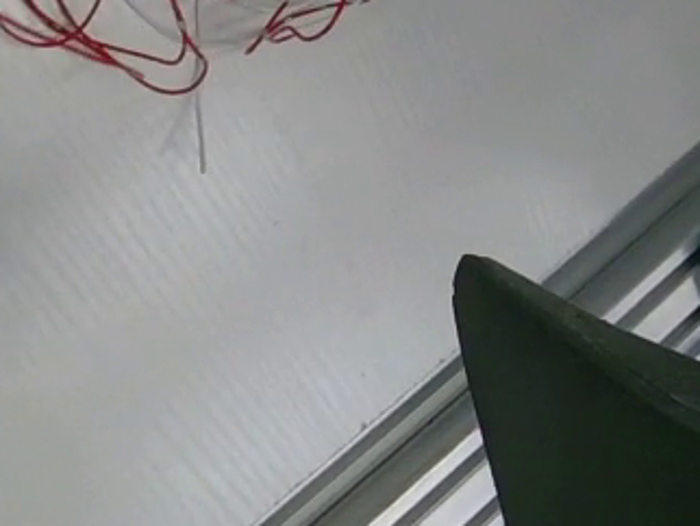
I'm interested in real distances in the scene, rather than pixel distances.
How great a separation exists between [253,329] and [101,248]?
7.1 cm

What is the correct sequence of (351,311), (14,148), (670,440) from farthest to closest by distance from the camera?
(351,311) > (14,148) > (670,440)

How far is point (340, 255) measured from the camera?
344mm

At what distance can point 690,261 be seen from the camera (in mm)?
458

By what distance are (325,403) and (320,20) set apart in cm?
15.4

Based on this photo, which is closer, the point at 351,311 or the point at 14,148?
the point at 14,148

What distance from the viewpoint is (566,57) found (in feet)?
1.25

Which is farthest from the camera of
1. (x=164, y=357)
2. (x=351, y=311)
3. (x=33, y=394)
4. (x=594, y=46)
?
(x=594, y=46)

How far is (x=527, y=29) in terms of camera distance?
365mm

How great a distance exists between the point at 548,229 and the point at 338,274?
11.1 cm

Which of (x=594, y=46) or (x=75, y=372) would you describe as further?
(x=594, y=46)

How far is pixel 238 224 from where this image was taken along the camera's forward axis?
0.32 meters

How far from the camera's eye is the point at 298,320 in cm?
34.1

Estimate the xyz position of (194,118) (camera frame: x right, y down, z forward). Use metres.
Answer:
(-0.055, -0.051, 0.295)

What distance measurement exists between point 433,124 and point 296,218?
2.78 inches

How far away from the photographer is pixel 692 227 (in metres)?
0.45

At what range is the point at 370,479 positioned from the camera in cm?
38.4

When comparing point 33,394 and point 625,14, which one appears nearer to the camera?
point 33,394

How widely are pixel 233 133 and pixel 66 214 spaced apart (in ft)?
0.22

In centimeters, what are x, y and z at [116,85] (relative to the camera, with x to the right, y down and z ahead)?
(-7.8, -5.9, 27.6)

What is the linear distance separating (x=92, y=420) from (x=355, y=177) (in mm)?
135

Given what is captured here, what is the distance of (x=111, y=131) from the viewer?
0.917 ft

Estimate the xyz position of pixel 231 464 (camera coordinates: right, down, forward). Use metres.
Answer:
(-0.047, 0.079, 0.342)
